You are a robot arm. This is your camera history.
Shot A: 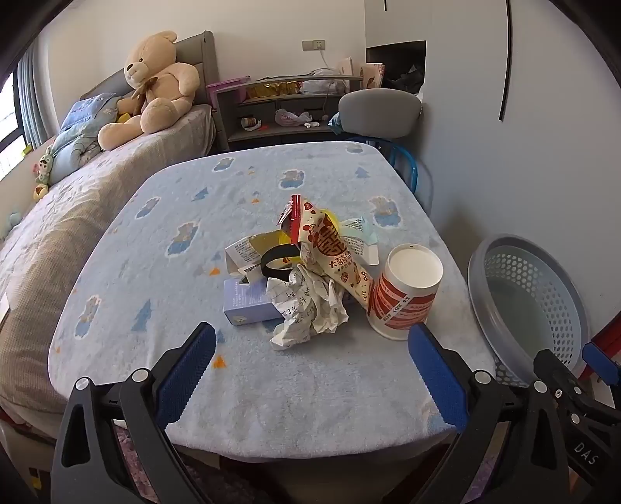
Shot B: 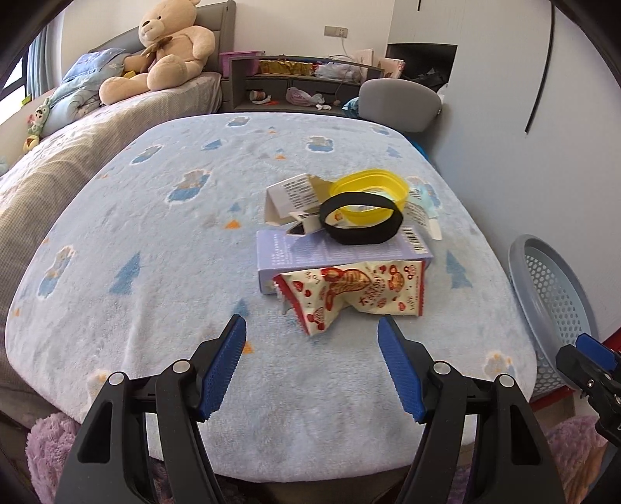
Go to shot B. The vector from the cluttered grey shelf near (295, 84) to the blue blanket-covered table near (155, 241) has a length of one hundred forty-eight centimetres.
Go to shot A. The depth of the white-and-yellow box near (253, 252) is twenty-four centimetres.
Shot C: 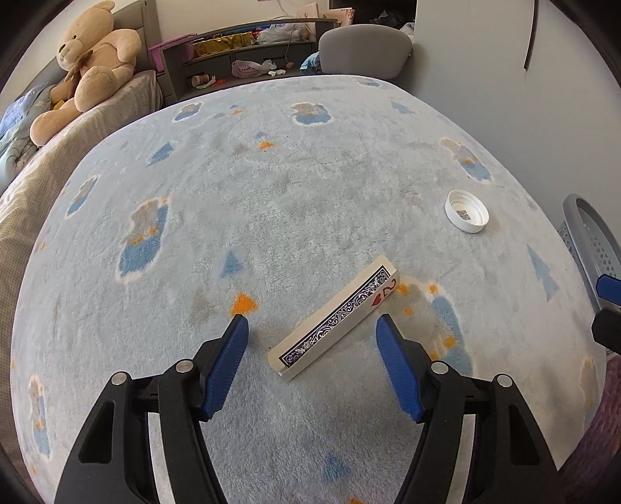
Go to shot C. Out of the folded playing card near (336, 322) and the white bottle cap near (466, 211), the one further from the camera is the white bottle cap.
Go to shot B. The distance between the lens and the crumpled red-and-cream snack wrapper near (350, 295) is eighteen centimetres.
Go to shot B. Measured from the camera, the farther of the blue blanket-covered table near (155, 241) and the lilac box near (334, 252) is the blue blanket-covered table.
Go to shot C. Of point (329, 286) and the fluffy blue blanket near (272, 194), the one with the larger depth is the fluffy blue blanket near (272, 194).
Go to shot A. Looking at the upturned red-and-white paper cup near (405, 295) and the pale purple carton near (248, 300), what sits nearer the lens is the upturned red-and-white paper cup.
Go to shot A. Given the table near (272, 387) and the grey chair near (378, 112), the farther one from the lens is the grey chair.
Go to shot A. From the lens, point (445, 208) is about seventy-nine centimetres away.
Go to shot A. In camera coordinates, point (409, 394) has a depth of nineteen centimetres.
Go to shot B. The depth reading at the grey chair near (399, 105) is seventy-three centimetres.
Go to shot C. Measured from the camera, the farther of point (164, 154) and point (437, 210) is point (164, 154).
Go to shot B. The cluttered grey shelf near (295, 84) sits one hundred nineteen centimetres from the camera.
